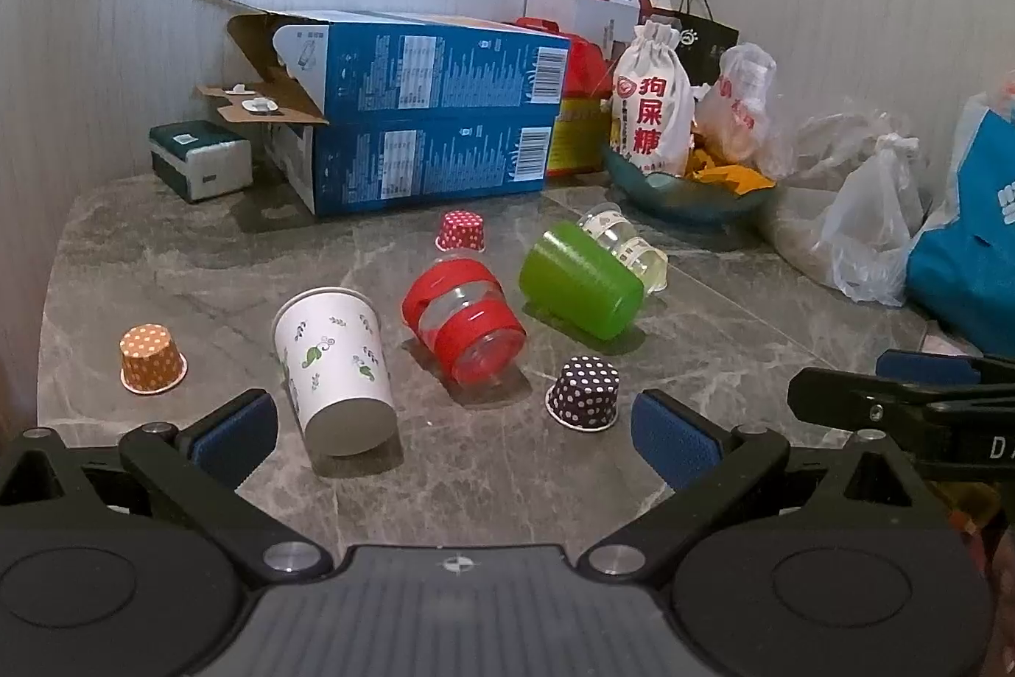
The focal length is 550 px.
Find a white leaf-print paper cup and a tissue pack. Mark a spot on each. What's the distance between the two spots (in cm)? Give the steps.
White leaf-print paper cup: at (336, 369), depth ~ 28.2 cm
Tissue pack: at (203, 159), depth ~ 56.6 cm
Offset across the image ~ 28.1 cm
Depth offset = 56.6 - 28.2 = 28.4 cm
Total distance = sqrt(offset across the image**2 + depth offset**2) = sqrt(28.1**2 + 28.4**2) = 40.0 cm
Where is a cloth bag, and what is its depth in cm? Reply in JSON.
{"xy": [652, 107], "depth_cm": 59.9}
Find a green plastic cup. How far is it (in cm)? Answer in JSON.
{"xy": [579, 288], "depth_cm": 40.8}
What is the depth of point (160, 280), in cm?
43.3
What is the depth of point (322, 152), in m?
0.53
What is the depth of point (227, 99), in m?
0.58
